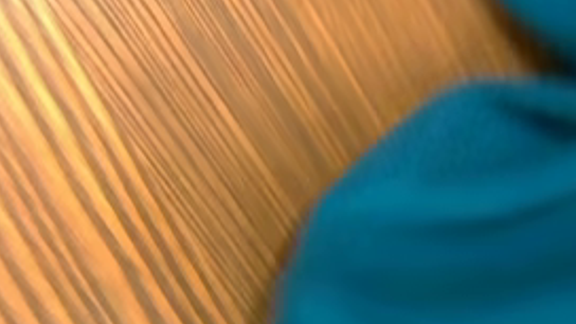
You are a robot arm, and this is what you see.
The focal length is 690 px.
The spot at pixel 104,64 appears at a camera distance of 18 centimetres.
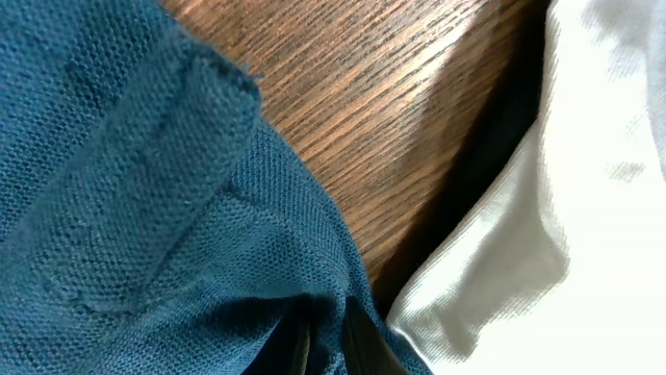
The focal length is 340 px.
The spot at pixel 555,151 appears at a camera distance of 7 centimetres.
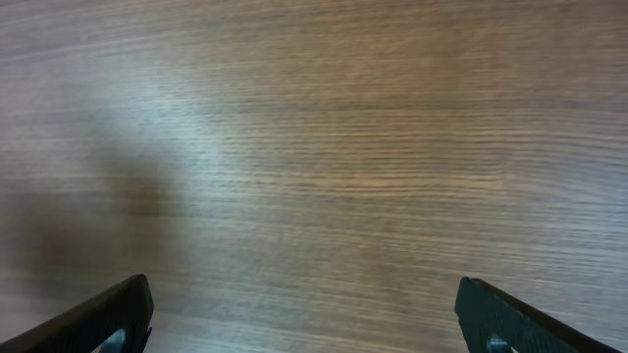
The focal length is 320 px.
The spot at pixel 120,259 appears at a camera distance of 22 centimetres.
